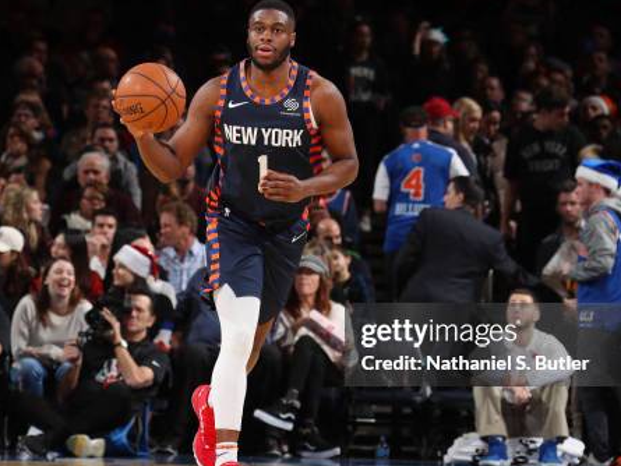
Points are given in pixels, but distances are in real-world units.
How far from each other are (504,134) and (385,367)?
711cm

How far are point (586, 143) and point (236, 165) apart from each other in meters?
10.0

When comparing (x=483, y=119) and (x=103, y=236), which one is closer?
(x=103, y=236)

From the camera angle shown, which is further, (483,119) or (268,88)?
(483,119)

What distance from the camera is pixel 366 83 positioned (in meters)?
21.6

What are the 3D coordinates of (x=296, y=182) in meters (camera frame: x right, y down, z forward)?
(-0.06, -0.22, 9.26)

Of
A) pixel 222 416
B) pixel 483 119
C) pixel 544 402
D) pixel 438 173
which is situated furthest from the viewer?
pixel 483 119

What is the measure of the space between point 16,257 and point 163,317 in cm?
139

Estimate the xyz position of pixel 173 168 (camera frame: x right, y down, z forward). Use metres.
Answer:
(-0.61, -0.29, 9.65)

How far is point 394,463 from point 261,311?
456 centimetres

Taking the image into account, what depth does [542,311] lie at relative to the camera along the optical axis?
14.8m

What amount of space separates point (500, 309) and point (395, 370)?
96 centimetres

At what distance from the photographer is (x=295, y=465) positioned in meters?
13.7

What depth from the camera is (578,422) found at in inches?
586

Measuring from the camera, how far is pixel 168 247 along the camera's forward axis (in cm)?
1655

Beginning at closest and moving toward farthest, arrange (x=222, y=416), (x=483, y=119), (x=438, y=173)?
(x=222, y=416) < (x=438, y=173) < (x=483, y=119)

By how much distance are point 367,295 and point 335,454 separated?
2.01 m

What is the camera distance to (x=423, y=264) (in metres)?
15.8

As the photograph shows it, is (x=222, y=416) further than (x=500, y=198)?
No

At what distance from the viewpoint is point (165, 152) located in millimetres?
9579

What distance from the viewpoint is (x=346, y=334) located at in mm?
15493

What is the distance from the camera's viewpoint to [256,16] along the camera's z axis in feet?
31.6

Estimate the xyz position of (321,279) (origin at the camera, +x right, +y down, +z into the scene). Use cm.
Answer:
(8, 34, 1553)
